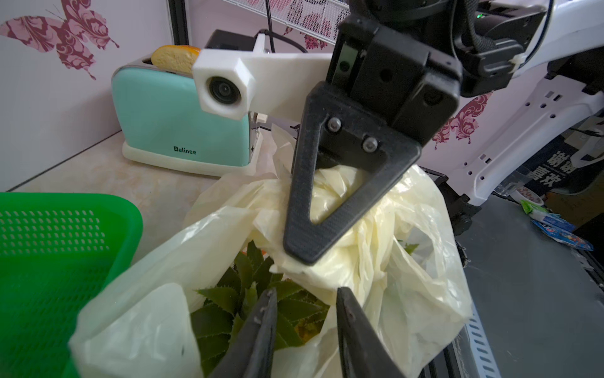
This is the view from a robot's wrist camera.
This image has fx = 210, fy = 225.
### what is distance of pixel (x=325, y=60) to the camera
About 126mm

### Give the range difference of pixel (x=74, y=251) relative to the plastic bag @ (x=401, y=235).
About 171mm

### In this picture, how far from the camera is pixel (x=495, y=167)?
About 328mm

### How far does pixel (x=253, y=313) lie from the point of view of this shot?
About 72mm

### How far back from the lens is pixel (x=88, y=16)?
About 425mm

